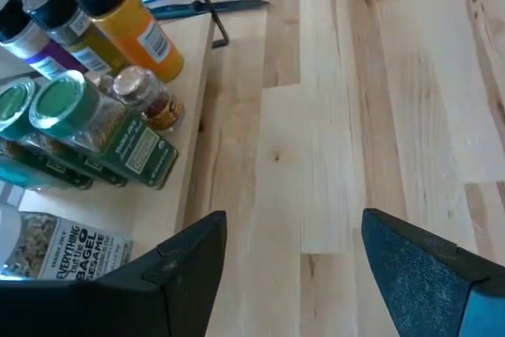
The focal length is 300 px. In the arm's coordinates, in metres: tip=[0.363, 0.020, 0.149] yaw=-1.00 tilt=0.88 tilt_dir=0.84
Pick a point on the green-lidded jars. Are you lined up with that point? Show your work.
Green-lidded jars: at (56, 116)
Going straight down, the gripper lands at: (337, 281)
Gap right in the image ~ -0.142 m
Gap up in the image ~ 0.080 m
Image right, in the arm's axes = (cos(yaw), sin(yaw)) = (cos(-1.00), sin(-1.00)) = (0.540, -0.841)
Image up, in the arm's axes = (-sin(yaw), cos(yaw)) = (0.841, 0.540)
Move = gap right * image right + gap up * image up = -0.142 * (0.540, -0.841) + 0.080 * (0.841, 0.540) = (-0.009, 0.163) m
Goal = tip + move = (0.363, 0.020) + (-0.009, 0.163) = (0.354, 0.183) m
Distance to move = sqrt((-0.009)**2 + 0.163**2) = 0.163 m
Lined up (within 0.02 m)? 0.163 >= 0.02, so no
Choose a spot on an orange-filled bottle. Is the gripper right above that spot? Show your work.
Orange-filled bottle: at (137, 37)
Going straight down, the gripper lands at: (337, 281)
Gap right in the image ~ -0.144 m
Gap up in the image ~ 0.202 m
Image right, in the arm's axes = (cos(yaw), sin(yaw)) = (cos(-1.00), sin(-1.00)) = (0.540, -0.841)
Image up, in the arm's axes = (-sin(yaw), cos(yaw)) = (0.841, 0.540)
Move = gap right * image right + gap up * image up = -0.144 * (0.540, -0.841) + 0.202 * (0.841, 0.540) = (0.092, 0.230) m
Goal = tip + move = (0.363, 0.020) + (0.092, 0.230) = (0.455, 0.250) m
Distance to move = sqrt(0.092**2 + 0.230**2) = 0.248 m
Lined up (within 0.02 m)? 0.248 >= 0.02, so no
